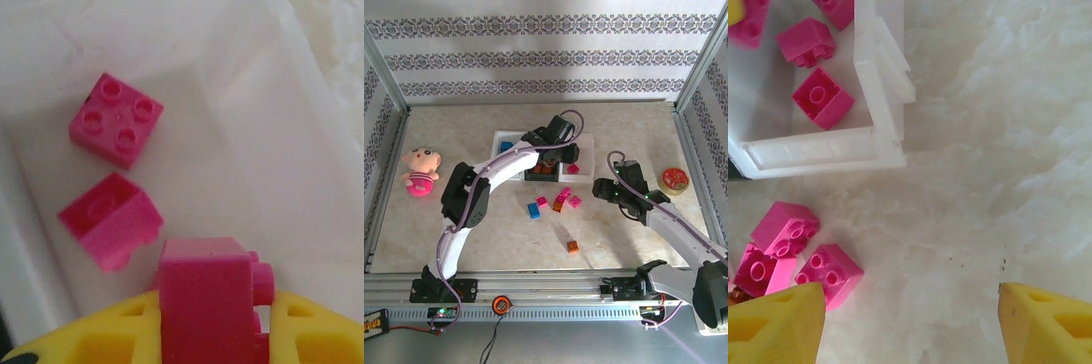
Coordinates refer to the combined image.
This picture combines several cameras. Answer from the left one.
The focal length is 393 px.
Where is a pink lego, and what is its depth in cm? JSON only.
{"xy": [204, 297], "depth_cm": 7.3}
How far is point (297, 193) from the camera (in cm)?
16.7
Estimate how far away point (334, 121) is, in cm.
13.8
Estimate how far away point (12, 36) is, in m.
0.123
